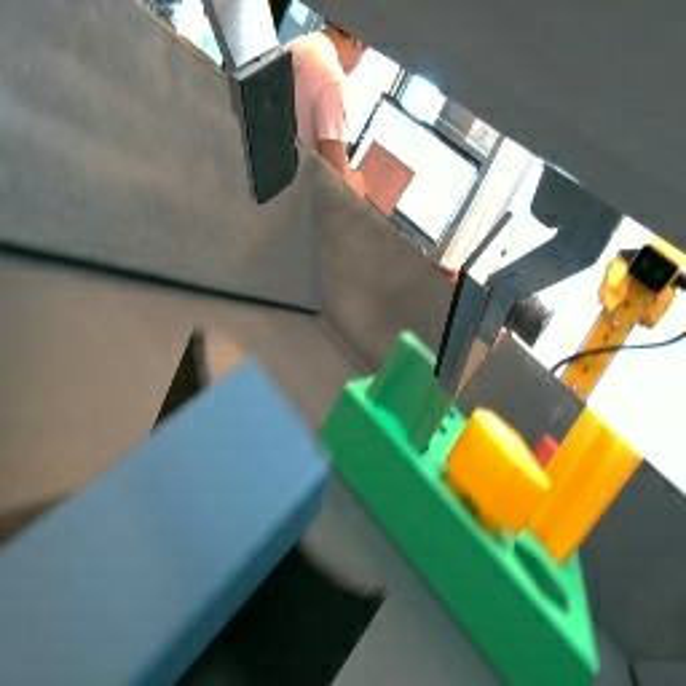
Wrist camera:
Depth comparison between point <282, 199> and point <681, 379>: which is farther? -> It's point <681, 379>.
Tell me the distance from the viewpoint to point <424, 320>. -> Somewhere near 0.594 m.
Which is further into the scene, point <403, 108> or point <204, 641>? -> Point <403, 108> is farther.
